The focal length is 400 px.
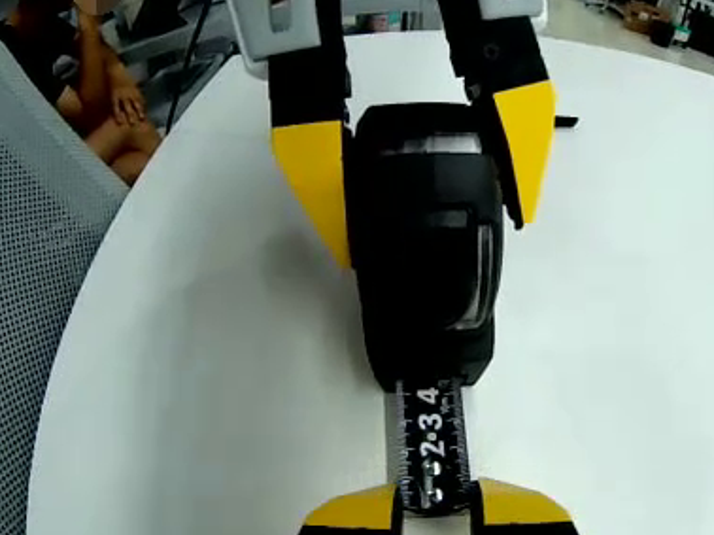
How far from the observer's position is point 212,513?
0.398 ft

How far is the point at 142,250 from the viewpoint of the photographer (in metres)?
0.220

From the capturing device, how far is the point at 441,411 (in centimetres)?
12.6

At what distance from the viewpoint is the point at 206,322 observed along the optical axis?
0.178 meters

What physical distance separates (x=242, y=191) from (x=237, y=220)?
0.026m

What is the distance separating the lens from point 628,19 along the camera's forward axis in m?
2.811

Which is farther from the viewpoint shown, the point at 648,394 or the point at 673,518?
the point at 648,394

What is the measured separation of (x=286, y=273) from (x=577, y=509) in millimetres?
160

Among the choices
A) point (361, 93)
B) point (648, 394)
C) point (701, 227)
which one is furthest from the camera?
point (361, 93)

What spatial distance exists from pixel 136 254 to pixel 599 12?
503.0 centimetres

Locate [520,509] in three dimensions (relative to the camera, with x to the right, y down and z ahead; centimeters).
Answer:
(3.6, 5.6, 7.5)

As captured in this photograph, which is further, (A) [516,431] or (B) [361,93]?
(B) [361,93]

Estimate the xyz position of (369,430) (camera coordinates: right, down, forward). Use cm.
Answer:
(0.3, 5.8, 13.7)

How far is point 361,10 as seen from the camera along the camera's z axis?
794mm

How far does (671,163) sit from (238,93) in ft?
1.251

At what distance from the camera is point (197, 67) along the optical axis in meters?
1.370

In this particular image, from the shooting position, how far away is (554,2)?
335.6cm

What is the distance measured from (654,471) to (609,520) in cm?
2.8

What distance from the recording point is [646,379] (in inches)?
5.07

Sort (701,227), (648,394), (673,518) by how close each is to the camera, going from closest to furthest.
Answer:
(673,518) < (648,394) < (701,227)

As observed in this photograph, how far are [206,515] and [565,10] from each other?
15.274 ft

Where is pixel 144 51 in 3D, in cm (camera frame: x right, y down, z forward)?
(-59.5, -56.7, 84.3)

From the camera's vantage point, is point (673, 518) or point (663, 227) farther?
point (663, 227)
